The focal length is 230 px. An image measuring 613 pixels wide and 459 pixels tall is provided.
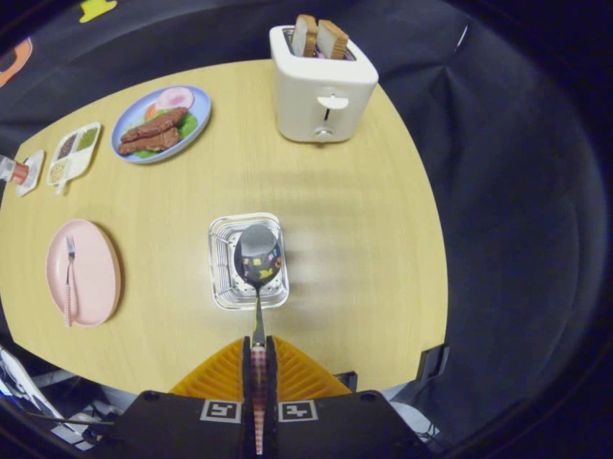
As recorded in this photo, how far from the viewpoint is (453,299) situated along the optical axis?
334 mm

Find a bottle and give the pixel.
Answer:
(0,167)

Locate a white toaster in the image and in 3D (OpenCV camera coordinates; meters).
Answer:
(322, 89), at (0.028, -0.182, 0.216)

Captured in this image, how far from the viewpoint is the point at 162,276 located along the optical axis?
293mm

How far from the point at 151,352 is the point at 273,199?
1.143ft

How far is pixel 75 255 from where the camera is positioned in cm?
25.7

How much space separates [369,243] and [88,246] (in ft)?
1.557

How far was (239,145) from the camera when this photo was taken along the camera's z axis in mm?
347

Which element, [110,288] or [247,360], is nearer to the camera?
[247,360]

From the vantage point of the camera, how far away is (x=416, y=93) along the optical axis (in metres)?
0.553

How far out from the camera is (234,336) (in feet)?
0.959

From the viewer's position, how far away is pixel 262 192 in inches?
13.25

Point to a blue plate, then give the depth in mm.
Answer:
[202, 116], 332 mm

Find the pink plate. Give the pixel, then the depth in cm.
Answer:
[95,270], 26.4 cm

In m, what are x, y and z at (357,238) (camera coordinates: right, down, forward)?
(0.075, 0.015, 0.337)

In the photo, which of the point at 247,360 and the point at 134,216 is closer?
the point at 247,360

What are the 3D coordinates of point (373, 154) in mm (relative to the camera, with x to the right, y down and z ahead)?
(121, -148, 371)

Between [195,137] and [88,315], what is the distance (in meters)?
0.414

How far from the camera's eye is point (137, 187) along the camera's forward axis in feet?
1.023

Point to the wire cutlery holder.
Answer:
(225, 262)

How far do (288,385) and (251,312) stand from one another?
243 millimetres

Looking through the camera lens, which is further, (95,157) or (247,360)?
(95,157)

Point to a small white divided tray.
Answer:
(74, 154)
